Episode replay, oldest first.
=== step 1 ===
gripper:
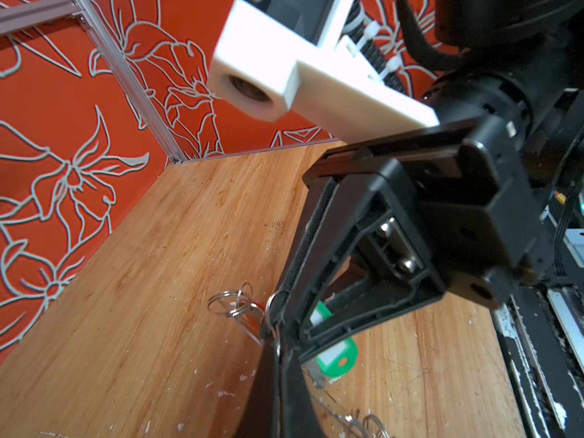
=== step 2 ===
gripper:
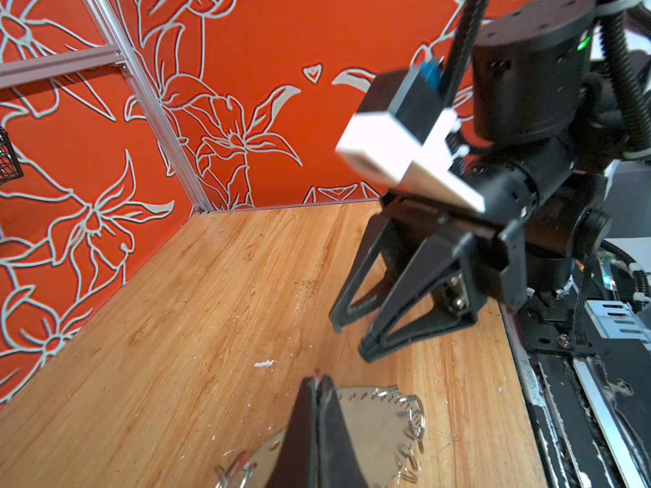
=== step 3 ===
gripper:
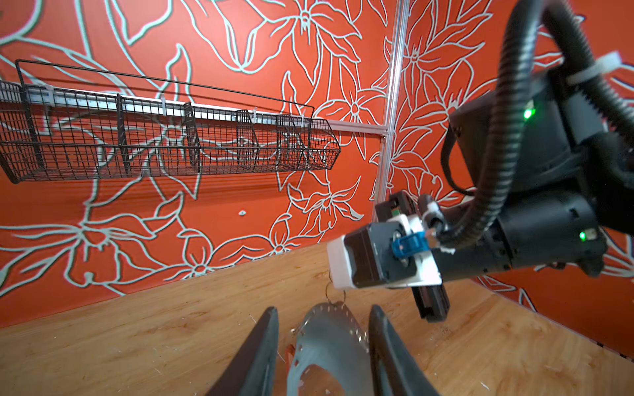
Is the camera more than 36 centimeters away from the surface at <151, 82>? yes
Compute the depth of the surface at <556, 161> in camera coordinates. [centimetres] 13.7
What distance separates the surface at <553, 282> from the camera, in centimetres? 57.0
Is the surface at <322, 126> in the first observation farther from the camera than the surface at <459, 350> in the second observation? no
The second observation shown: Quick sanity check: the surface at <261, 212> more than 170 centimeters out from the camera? no
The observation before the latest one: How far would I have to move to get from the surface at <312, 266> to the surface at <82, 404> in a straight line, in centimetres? 39.1
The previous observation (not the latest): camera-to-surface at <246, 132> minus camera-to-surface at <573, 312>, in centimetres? 36.9
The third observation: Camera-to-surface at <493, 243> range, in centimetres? 16.5
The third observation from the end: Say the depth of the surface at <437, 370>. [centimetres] 25.0
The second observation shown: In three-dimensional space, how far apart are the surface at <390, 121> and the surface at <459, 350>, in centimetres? 29.7
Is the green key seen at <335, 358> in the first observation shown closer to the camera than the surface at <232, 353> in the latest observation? yes
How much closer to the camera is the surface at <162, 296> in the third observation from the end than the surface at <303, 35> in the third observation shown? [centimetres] 22.1
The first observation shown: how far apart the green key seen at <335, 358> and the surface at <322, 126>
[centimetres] 11.0
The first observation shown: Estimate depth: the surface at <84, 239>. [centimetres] 55.0
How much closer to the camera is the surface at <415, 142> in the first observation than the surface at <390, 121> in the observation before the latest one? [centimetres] 2.3
